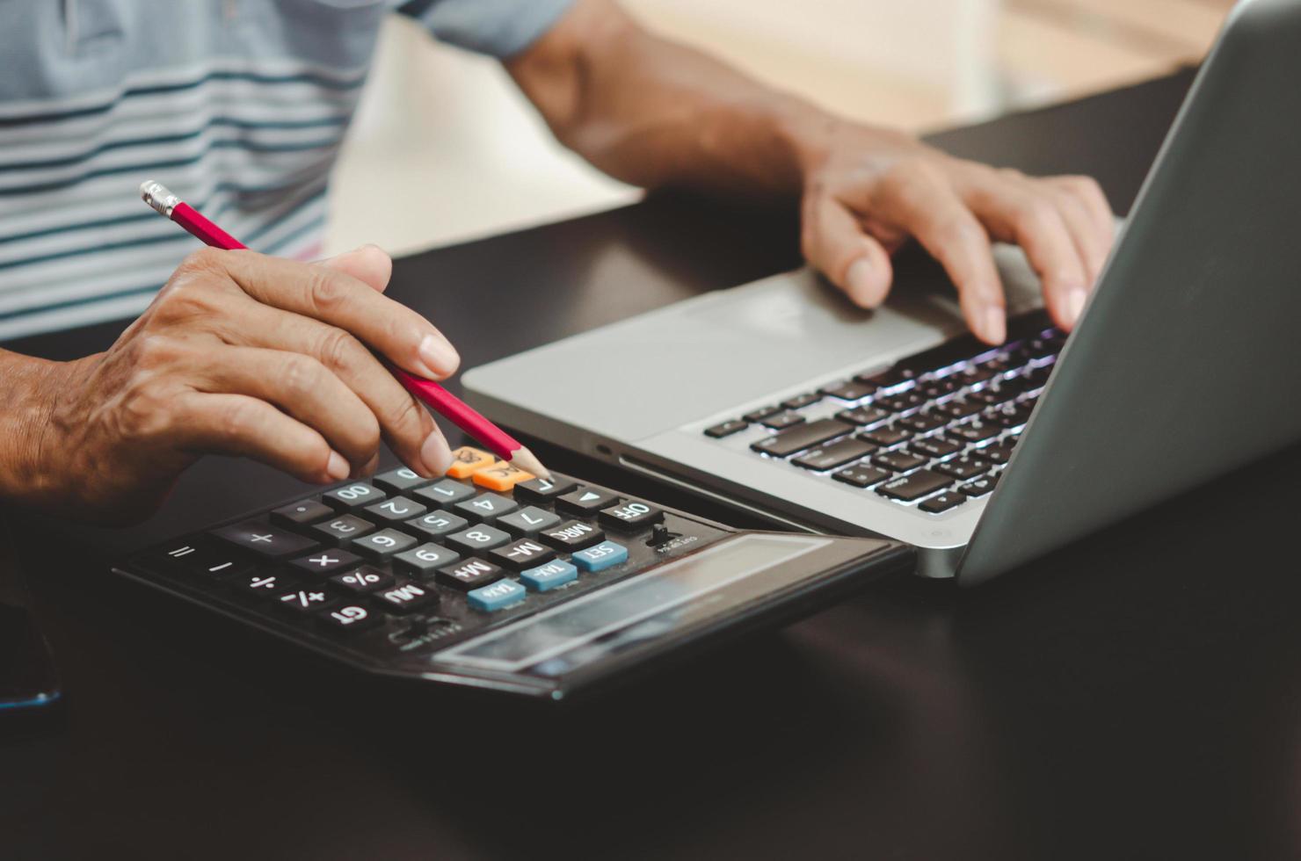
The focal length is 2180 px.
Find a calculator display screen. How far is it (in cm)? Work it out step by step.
Location: (644, 605)
Opposite edges: (441, 660), (828, 543)
Size in the image = √((828 − 441)² + (660 − 543)²) = 404 px
Actual size ≈ 10.0 cm
Depth = focal length × actual size ÷ size in the image = 2180 × 10.0 ÷ 404 = 54.0 cm
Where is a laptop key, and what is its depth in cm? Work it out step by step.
Location: (802, 437)
Opposite edges: (755, 450), (853, 425)
Size in the image = √((853 − 755)² + (450 − 425)²) = 101 px
Actual size ≈ 3.1 cm
Depth = focal length × actual size ÷ size in the image = 2180 × 3.1 ÷ 101 = 66.9 cm
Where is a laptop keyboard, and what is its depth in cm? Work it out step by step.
Location: (915, 419)
Opposite edges: (707, 435), (1045, 382)
Size in the image = √((1045 − 707)² + (435 − 382)²) = 342 px
Actual size ≈ 10.6 cm
Depth = focal length × actual size ÷ size in the image = 2180 × 10.6 ÷ 342 = 67.6 cm
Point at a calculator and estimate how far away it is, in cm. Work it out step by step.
Location: (504, 576)
Opposite edges: (119, 570), (907, 570)
Size in the image = 907 − 119 = 788 px
Actual size ≈ 20.5 cm
Depth = focal length × actual size ÷ size in the image = 2180 × 20.5 ÷ 788 = 56.7 cm
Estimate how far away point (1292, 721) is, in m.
0.548
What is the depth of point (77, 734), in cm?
55.3
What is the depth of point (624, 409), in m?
0.704
